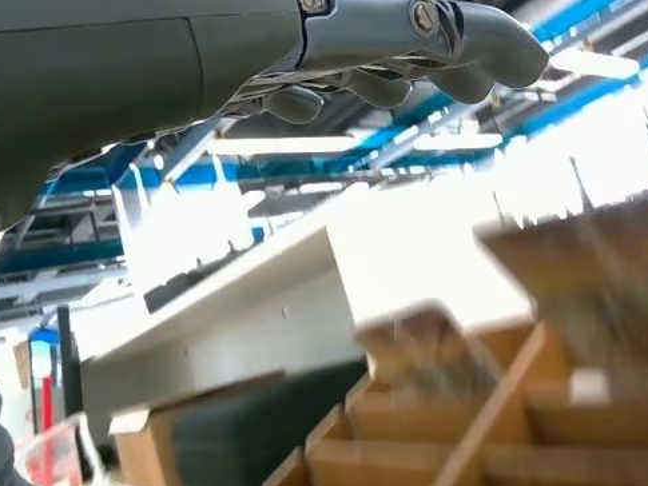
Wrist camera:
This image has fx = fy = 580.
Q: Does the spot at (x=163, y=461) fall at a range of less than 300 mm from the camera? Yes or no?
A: No.
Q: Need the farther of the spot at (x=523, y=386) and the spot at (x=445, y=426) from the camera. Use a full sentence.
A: In terms of distance to the camera, between the spot at (x=523, y=386) and the spot at (x=445, y=426) the larger belongs to the spot at (x=445, y=426).
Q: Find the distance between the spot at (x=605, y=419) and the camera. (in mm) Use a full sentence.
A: The depth of the spot at (x=605, y=419) is 138 mm.
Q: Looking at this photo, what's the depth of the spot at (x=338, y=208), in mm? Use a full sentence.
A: The depth of the spot at (x=338, y=208) is 442 mm.
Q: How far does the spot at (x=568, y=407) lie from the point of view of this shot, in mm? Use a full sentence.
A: The camera is separated from the spot at (x=568, y=407) by 147 mm.
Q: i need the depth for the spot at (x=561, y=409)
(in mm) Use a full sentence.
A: The distance between the lens and the spot at (x=561, y=409) is 149 mm.
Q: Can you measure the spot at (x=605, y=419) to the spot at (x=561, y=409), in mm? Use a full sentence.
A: The distance from the spot at (x=605, y=419) to the spot at (x=561, y=409) is 13 mm.
